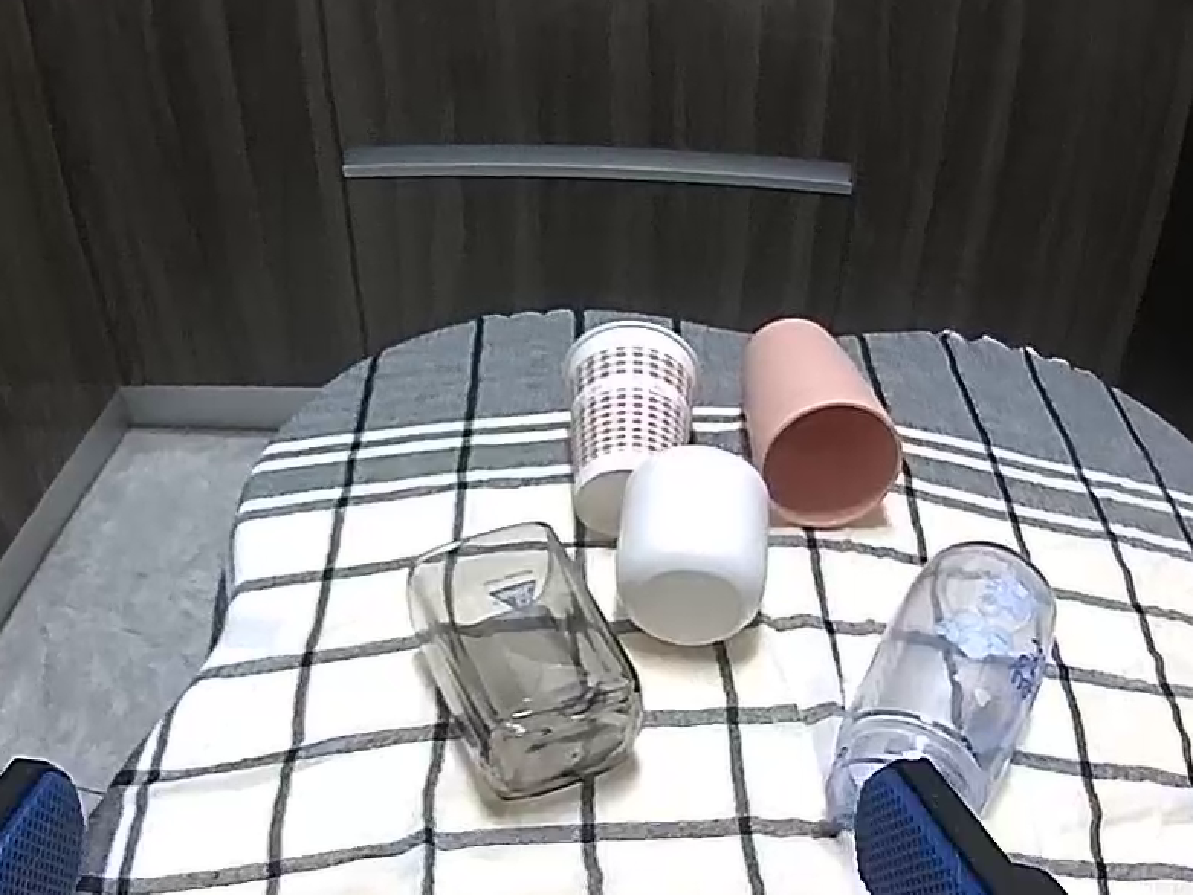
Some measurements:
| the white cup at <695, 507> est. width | 6.4 cm. |
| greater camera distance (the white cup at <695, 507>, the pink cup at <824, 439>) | The pink cup. |
